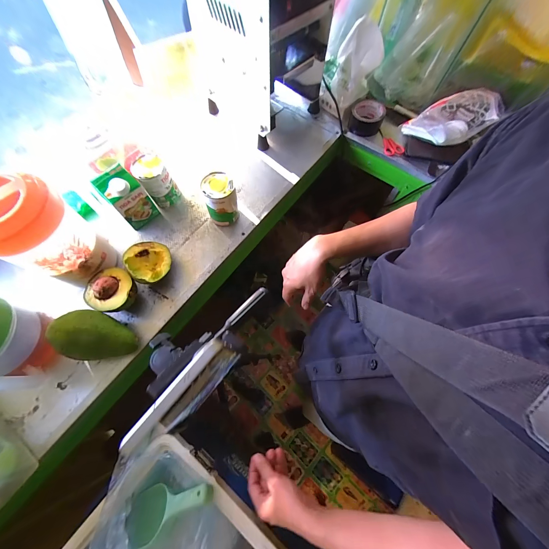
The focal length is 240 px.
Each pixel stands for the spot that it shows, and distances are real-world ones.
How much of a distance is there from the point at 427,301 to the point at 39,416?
2.105 feet

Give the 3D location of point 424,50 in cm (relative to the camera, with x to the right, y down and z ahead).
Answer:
(41.4, -62.0, 67.1)

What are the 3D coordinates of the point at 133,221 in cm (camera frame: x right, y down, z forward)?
(-33.3, -12.4, 57.2)

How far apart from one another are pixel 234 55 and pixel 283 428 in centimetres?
139.6

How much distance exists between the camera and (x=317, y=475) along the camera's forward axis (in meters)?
1.110

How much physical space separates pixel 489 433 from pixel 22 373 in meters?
0.661

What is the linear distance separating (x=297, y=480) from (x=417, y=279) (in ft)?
4.204

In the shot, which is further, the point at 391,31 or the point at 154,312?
the point at 391,31

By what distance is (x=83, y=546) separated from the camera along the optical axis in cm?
42.5

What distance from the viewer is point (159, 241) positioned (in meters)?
0.597

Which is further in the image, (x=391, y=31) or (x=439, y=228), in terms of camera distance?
(x=391, y=31)

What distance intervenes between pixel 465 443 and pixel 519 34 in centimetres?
85.0

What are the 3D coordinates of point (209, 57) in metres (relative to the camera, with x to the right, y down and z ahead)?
(-0.162, -0.537, 0.601)

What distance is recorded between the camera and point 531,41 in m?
0.523

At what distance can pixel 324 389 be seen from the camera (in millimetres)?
388

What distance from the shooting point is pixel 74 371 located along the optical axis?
474 millimetres

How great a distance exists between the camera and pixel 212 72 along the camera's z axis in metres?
0.635

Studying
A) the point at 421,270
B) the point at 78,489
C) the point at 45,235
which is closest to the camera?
the point at 421,270

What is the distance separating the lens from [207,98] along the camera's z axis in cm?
72.2

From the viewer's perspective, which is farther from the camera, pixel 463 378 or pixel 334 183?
pixel 334 183

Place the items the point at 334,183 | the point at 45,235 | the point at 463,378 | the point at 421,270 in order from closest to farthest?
the point at 463,378
the point at 421,270
the point at 45,235
the point at 334,183

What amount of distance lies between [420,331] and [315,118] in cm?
74.9

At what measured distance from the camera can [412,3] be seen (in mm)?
661
